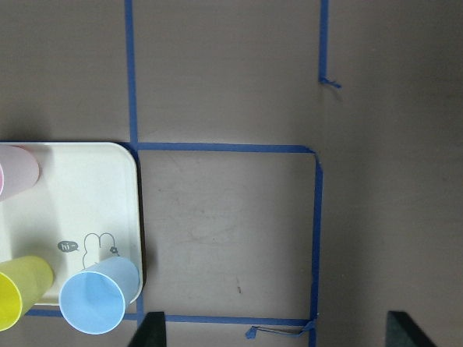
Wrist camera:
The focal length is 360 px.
Compared with the jaws, the blue cup located at <96, 295> is off to the left.
Compared with the jaws, the yellow cup located at <26, 276> is off to the left.
Compared with the jaws, the pink cup located at <19, 171> is off to the left.
Looking down the gripper's axis, the fingertips are behind the pink cup located at <19, 171> by 273 mm.
From the viewpoint of this photo, the blue cup located at <96, 295> is 472 mm away.
